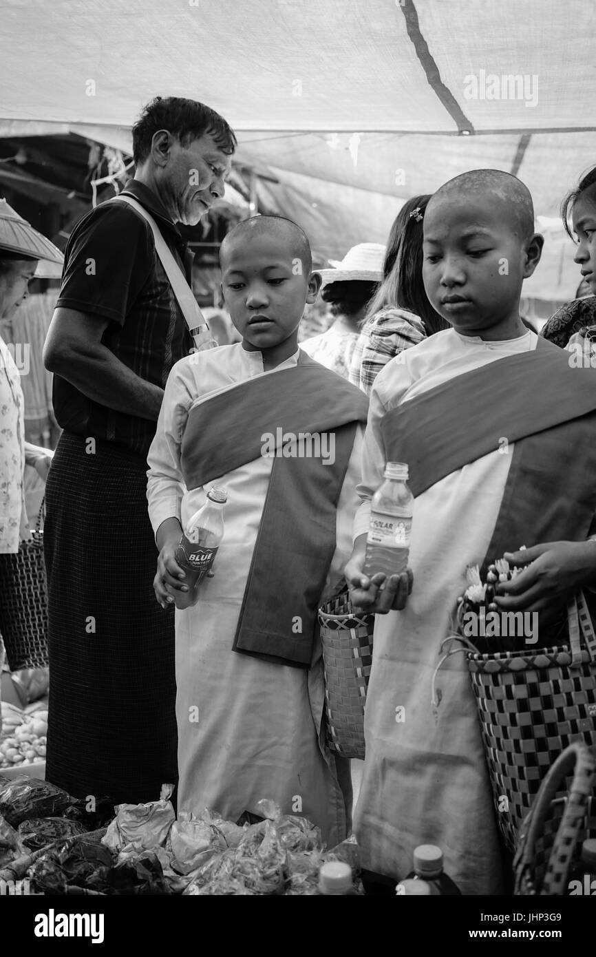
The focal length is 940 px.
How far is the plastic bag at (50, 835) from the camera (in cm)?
257.4
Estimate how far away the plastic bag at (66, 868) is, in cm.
224.6
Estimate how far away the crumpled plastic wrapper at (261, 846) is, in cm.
213.5
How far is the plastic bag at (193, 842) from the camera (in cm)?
225.0
